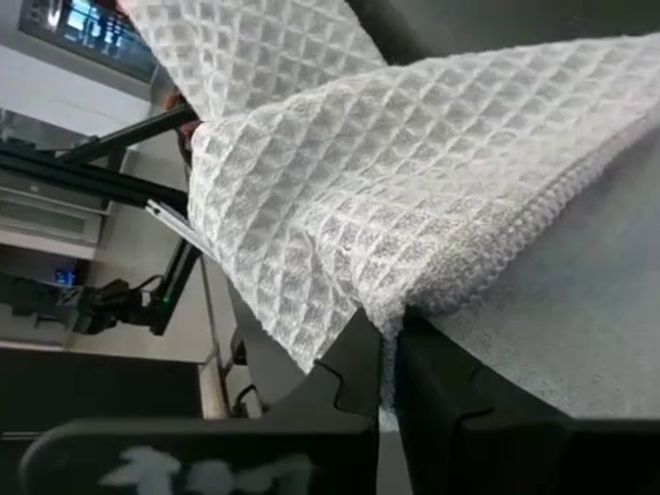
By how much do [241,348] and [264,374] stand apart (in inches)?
2.87

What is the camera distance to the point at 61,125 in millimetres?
4574

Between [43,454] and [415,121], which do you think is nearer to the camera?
[43,454]

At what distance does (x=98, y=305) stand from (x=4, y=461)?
1.759m

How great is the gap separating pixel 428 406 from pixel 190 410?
279.5 centimetres

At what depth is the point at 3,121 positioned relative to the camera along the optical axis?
14.356 feet

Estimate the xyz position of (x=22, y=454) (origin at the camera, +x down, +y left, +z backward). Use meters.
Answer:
(0.914, 1.356, -1.977)

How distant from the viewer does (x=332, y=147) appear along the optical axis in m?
0.141

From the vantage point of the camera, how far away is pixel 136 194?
2.169 ft

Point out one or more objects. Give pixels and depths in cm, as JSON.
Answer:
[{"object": "towel", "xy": [428, 297], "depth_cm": 9.5}]

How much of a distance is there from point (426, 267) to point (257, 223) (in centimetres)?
6.8

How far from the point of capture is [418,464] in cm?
7.8

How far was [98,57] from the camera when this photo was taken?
14.684 feet

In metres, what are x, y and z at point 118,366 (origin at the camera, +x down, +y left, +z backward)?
(0.684, 1.213, -2.580)

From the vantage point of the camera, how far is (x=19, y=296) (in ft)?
2.380

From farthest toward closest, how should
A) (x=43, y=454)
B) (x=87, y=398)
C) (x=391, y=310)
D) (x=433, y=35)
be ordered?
(x=87, y=398) > (x=433, y=35) > (x=391, y=310) > (x=43, y=454)

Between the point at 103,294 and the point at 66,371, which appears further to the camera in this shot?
the point at 66,371

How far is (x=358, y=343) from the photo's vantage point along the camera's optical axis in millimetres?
82
